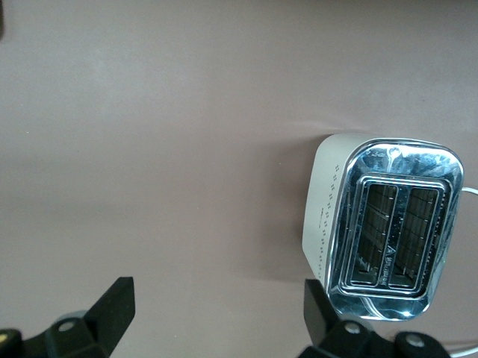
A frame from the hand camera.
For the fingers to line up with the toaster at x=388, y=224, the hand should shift 20.1cm right.
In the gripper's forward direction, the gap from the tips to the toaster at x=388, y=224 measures 20.0cm.
